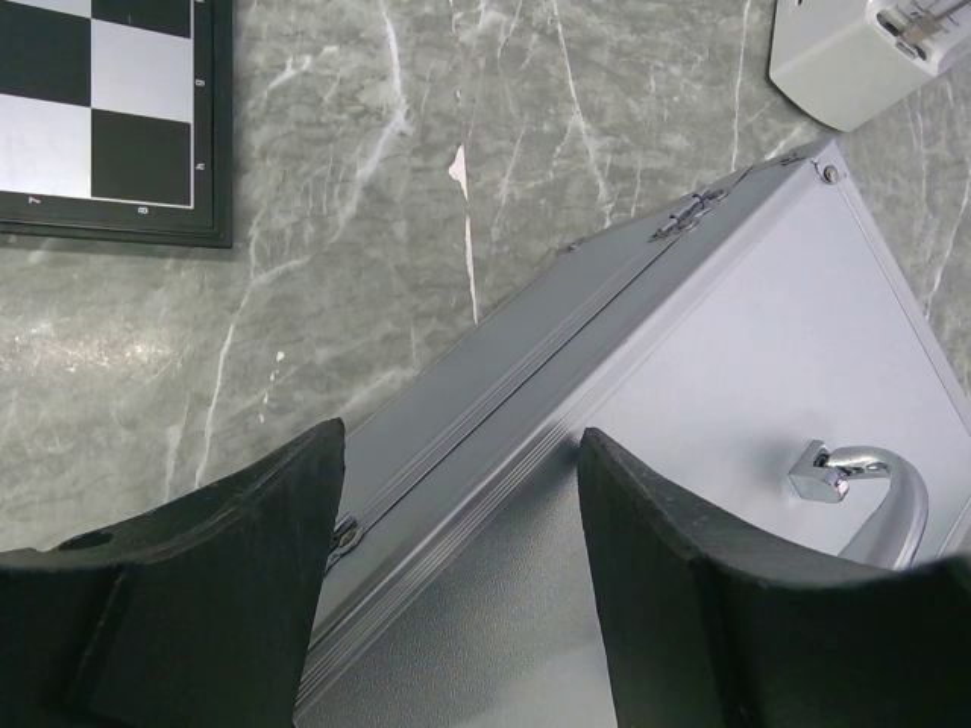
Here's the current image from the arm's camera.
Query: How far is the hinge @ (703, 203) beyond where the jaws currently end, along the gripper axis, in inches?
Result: 4.0 in
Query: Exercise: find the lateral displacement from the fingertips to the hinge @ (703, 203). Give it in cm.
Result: right: 8.4 cm
